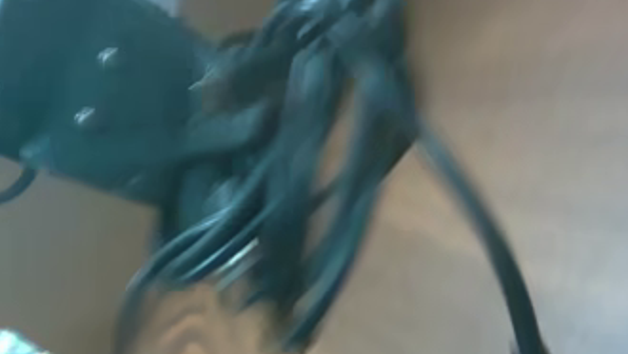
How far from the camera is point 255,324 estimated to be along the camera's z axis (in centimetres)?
59.6

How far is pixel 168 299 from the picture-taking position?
2.825 ft

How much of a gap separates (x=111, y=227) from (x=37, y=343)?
0.198 meters

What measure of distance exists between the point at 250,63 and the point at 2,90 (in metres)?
0.083

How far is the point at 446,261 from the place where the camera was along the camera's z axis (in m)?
0.429

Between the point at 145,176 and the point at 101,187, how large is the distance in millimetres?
20

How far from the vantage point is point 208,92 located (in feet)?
0.597

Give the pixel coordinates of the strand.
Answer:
[501,254]

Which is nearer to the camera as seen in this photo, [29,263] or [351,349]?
[351,349]

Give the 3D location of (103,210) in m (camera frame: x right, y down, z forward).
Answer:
(-0.291, 0.046, 0.840)

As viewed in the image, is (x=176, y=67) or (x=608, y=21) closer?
(x=176, y=67)

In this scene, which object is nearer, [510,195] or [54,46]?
[54,46]

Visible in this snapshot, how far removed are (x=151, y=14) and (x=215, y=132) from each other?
48 millimetres

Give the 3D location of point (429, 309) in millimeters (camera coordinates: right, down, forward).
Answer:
(76, 88, 411)

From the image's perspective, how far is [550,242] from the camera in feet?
1.203

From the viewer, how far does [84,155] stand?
0.191 m

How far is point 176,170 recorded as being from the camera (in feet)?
0.616

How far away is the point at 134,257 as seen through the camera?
85.9 centimetres
